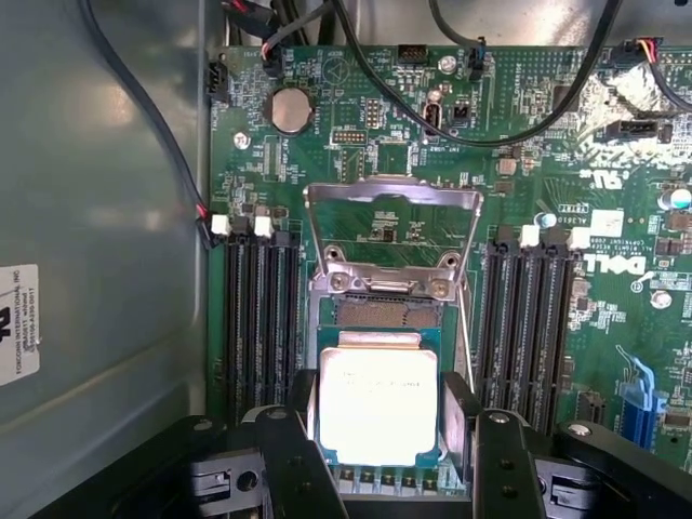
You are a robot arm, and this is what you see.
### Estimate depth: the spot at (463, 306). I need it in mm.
190

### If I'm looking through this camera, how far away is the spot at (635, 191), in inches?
7.3

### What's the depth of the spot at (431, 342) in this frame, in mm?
150

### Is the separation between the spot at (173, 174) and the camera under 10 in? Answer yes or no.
yes

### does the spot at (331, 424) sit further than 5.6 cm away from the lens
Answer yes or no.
yes

